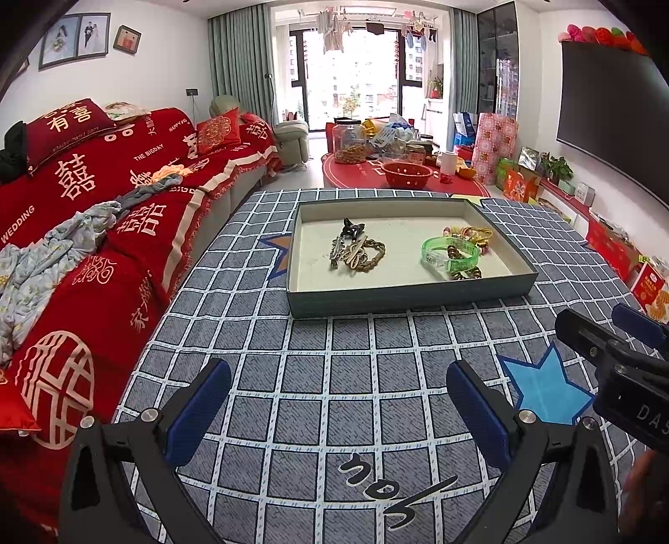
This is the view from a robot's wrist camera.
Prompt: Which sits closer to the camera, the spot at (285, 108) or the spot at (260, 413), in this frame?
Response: spot at (260, 413)

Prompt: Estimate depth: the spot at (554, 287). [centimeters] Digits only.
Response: 27

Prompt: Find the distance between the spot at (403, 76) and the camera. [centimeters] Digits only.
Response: 331

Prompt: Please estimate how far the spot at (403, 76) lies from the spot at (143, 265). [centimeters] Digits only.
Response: 481

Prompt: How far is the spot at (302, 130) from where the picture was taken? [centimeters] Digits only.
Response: 213

